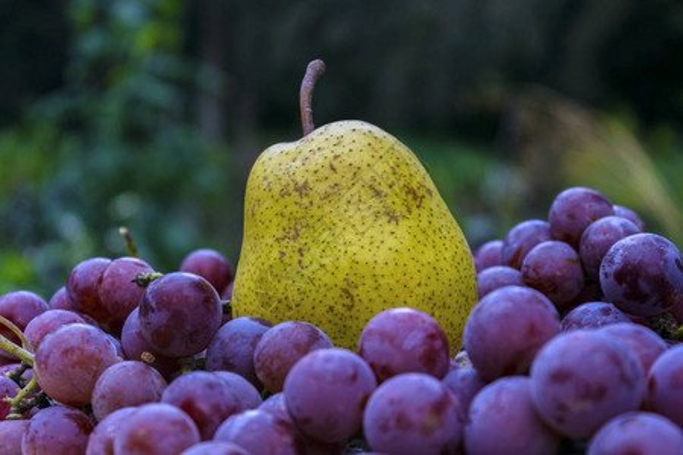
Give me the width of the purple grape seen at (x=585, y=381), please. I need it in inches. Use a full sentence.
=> The estimated width of the purple grape seen at (x=585, y=381) is 0.9 in.
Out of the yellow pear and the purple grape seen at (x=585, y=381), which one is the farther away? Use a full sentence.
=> Measured from the camera, the farther of the yellow pear and the purple grape seen at (x=585, y=381) is the yellow pear.
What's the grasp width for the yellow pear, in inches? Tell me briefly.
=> The yellow pear is approximately 2.9 in in width.
